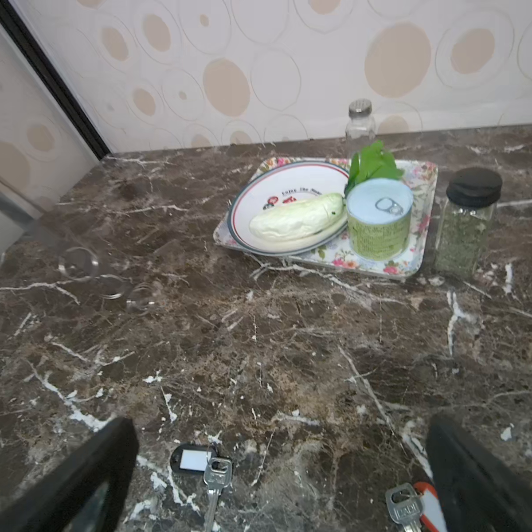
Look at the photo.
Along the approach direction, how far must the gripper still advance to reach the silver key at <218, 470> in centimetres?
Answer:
~10.0 cm
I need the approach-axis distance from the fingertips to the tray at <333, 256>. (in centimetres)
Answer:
~29.1 cm
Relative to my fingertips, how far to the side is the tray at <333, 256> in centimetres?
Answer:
right: 6.6 cm
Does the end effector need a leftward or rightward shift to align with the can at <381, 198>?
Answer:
right
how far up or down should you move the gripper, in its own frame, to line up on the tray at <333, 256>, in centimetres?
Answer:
down: 7.7 cm
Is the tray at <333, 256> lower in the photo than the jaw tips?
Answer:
no
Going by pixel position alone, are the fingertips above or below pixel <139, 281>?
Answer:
below
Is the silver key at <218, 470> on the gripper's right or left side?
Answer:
left
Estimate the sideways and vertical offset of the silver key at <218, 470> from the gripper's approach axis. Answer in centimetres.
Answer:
left: 5.8 cm; down: 18.8 cm
